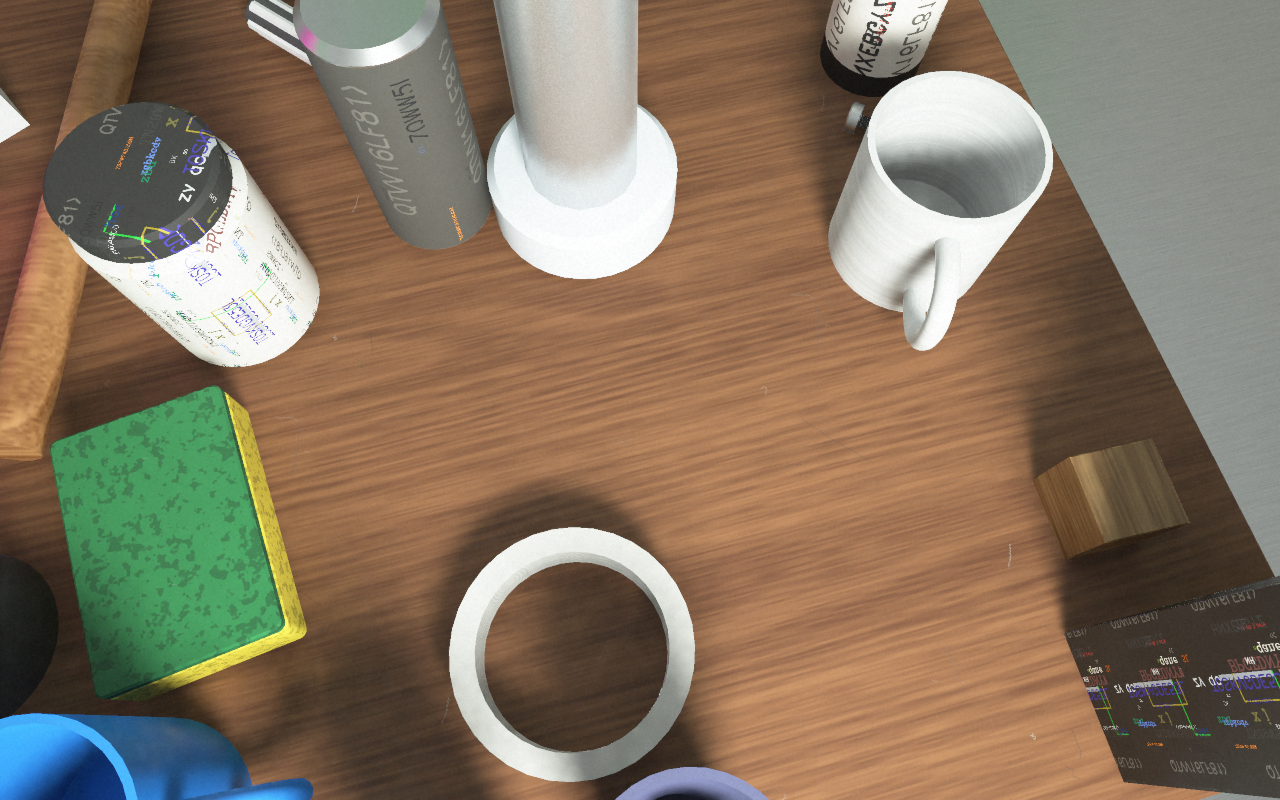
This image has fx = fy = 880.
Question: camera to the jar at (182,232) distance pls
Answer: About 315mm

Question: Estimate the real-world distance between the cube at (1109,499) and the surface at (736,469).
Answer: About 151mm

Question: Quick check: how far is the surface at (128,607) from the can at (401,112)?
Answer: About 218mm

